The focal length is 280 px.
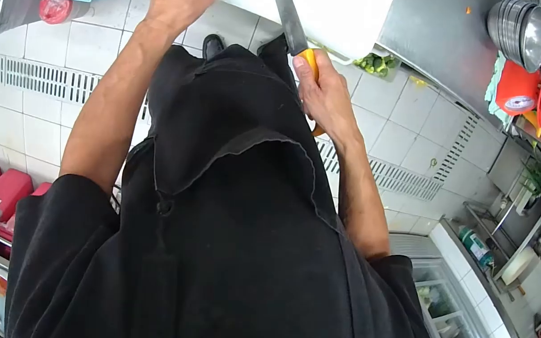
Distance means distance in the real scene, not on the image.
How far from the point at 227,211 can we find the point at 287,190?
3.14 inches

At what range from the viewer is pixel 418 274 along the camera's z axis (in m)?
2.318

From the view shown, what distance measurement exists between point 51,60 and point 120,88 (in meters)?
1.314

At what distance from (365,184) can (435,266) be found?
7.658ft

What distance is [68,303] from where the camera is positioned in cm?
13.6

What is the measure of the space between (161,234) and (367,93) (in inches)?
56.63

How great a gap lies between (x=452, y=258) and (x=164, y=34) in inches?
107.26

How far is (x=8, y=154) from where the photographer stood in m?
1.239

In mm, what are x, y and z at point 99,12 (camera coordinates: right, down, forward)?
(-791, -744, 957)

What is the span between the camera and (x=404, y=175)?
183.8 centimetres

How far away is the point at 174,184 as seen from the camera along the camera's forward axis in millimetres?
253

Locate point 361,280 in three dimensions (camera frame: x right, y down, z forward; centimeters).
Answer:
(9.2, 10.9, 24.5)

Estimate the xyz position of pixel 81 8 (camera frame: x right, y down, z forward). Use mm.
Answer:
(-859, -747, 891)

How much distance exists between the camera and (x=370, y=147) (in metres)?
1.665

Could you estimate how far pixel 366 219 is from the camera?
0.387 m

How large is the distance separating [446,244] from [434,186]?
0.645 metres

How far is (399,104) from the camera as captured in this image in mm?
1492

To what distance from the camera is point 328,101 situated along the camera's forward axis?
358 mm
